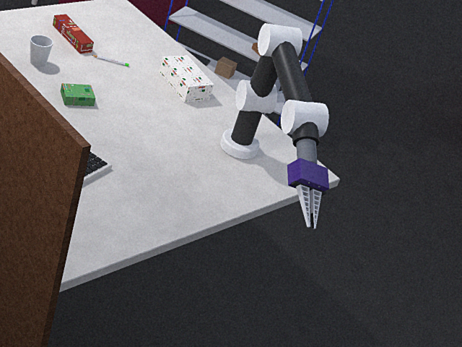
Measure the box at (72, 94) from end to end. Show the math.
Physical size ≈ 9.3 cm
Edge pixels: (61, 94), (93, 95)
Size in the image = √((93 - 61)² + (95 - 94)²) = 32 px
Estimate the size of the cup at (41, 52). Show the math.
Physical size ≈ 9.5 cm
Edge pixels: (41, 35), (41, 66)
Size in the image = 66 - 35 = 31 px
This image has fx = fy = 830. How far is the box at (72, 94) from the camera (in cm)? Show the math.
Distance = focal length × physical size / size in the image = 830 × 9.3 / 32 = 241.2 cm
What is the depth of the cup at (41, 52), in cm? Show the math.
Distance = focal length × physical size / size in the image = 830 × 9.5 / 31 = 254.4 cm
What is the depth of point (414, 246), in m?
3.49
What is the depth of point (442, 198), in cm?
383.9
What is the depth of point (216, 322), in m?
2.83
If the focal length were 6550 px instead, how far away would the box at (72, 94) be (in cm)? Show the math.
Distance = focal length × physical size / size in the image = 6550 × 9.3 / 32 = 1903.6 cm
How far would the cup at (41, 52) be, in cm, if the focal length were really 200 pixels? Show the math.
Distance = focal length × physical size / size in the image = 200 × 9.5 / 31 = 61.3 cm
